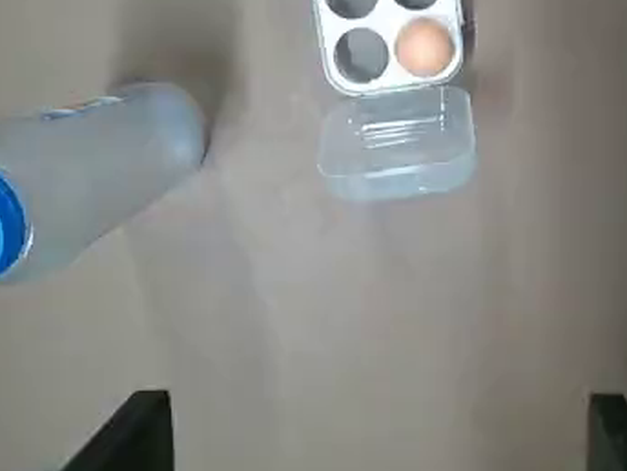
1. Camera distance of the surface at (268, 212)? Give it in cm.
59.2 cm
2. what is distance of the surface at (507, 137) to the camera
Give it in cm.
53.6 cm
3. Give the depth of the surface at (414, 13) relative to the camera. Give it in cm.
49.4 cm
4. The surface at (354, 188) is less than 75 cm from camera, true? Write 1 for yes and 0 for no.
1
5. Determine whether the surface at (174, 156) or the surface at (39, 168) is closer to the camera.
the surface at (39, 168)
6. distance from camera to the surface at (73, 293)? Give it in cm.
64.7 cm
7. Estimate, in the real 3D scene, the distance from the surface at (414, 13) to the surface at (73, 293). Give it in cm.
37.6 cm
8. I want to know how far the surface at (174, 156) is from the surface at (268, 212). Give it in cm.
9.9 cm
